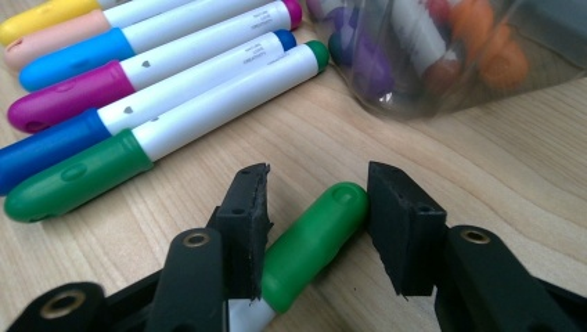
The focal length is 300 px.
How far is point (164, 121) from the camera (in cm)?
11.3
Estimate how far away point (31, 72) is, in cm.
12.6
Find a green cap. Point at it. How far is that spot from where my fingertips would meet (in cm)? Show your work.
Where the fingertips would meet: pixel (316, 183), depth: about 11.2 cm
Green cap: pixel (312, 234), depth: about 9.4 cm
Ahead = object depth - fingertip depth = 9.4 - 11.2 = -1.8 cm
Right of the fingertips: about -0.3 cm
Down from the fingertips: about 1.5 cm
Distance = sqrt(ahead^2 + right^2 + down^2) = sqrt((-1.8)^2 + (-0.3)^2 + 1.5^2) = 2.4 cm
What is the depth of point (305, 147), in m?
0.124
